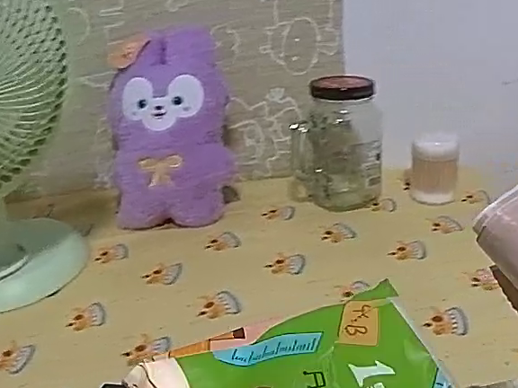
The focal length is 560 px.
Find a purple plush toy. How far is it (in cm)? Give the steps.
Pixel: (166, 97)
Edge pixels: (113, 134), (223, 123)
Apparent span = √((223 - 113)² + (134 - 123)²) = 111 px
Real span ≈ 12.2 cm
Distance from the camera = focal length · real span / apparent span = 560 · 12.2 / 111 = 61.5 cm
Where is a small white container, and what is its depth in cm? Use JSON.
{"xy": [436, 150], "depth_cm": 60.8}
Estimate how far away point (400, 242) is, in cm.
55.0
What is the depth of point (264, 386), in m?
0.111
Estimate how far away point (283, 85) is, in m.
0.664
